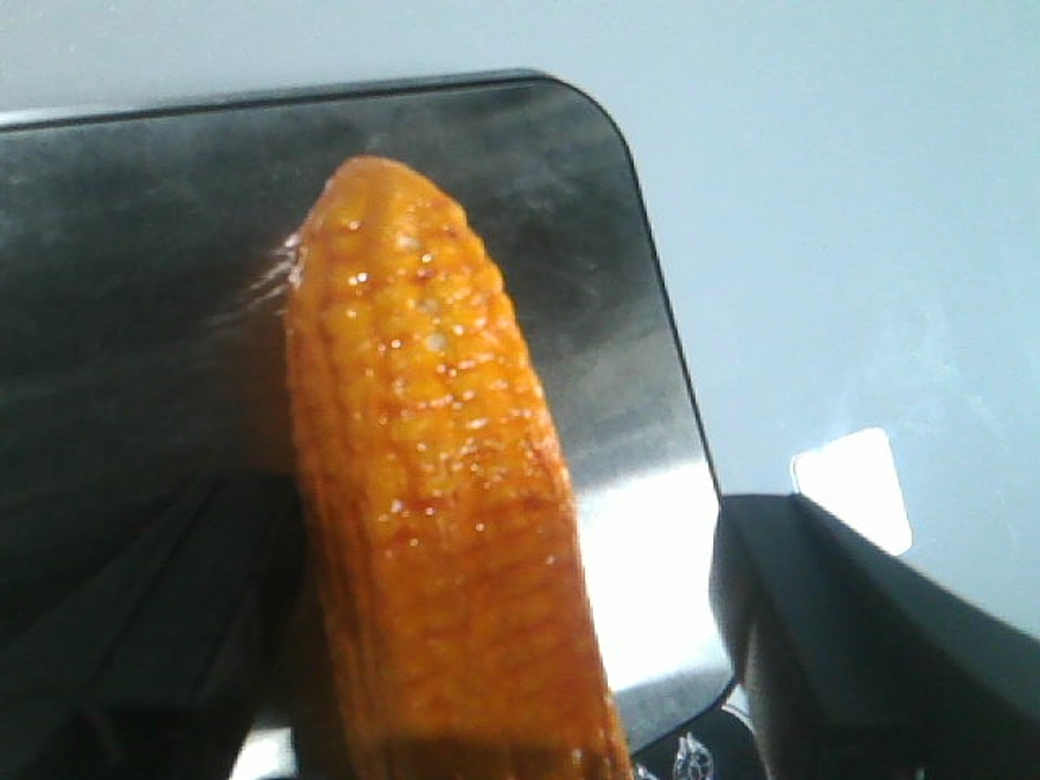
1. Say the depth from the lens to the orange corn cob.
10.8 cm.
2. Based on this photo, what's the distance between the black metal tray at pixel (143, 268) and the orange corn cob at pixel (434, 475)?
6.1 cm.
